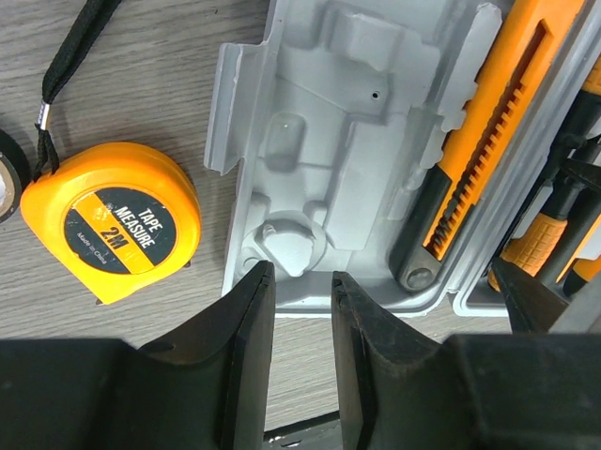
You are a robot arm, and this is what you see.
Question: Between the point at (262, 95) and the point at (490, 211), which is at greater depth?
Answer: point at (490, 211)

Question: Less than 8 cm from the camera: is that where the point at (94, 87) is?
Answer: Nope

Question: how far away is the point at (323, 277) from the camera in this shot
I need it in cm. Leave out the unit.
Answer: 20.8

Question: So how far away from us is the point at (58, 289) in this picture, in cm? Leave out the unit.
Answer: 18.8

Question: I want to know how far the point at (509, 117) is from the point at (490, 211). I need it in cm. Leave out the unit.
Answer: 4.9

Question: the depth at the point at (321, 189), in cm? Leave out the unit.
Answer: 17.6

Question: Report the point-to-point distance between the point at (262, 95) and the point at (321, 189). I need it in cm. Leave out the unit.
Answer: 5.4

